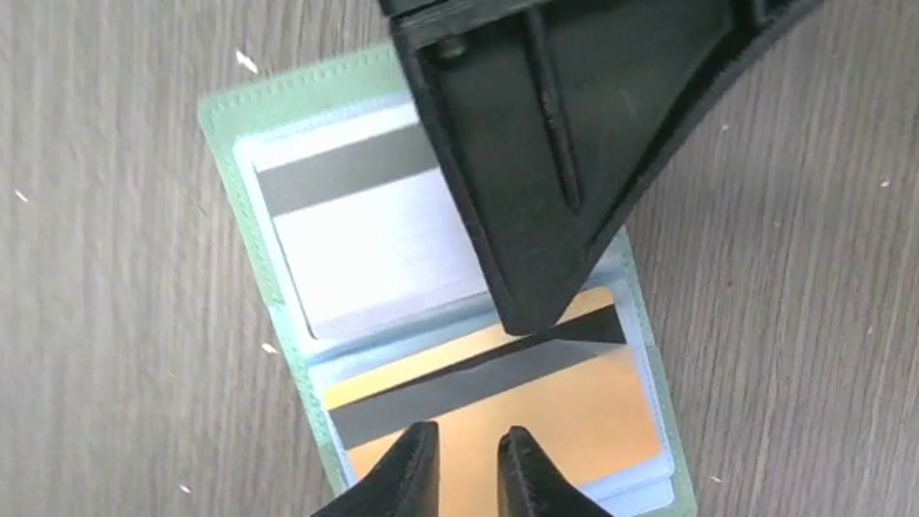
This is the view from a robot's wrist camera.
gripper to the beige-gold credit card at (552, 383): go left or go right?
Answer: Right.
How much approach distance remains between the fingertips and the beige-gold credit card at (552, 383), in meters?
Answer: 0.043 m.
